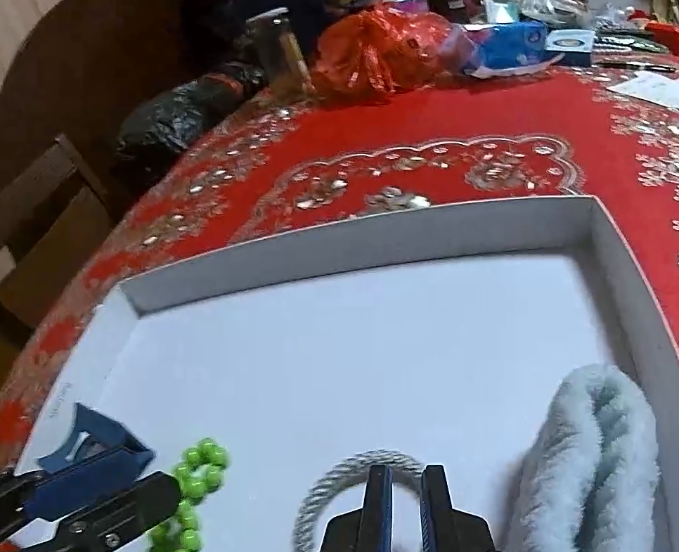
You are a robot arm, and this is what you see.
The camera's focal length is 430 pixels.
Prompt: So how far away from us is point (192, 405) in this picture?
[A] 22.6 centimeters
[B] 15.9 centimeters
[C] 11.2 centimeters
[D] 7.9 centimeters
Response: [A]

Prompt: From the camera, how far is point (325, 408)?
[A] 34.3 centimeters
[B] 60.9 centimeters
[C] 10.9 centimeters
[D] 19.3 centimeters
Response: [D]

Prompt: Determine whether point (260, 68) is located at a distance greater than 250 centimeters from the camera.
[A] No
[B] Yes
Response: [A]

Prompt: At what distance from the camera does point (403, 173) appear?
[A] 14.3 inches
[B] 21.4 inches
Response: [A]

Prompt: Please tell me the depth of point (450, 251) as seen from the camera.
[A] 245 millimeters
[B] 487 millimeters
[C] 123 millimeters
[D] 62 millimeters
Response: [A]

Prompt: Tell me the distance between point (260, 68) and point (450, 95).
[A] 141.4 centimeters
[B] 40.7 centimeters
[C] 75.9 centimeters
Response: [C]

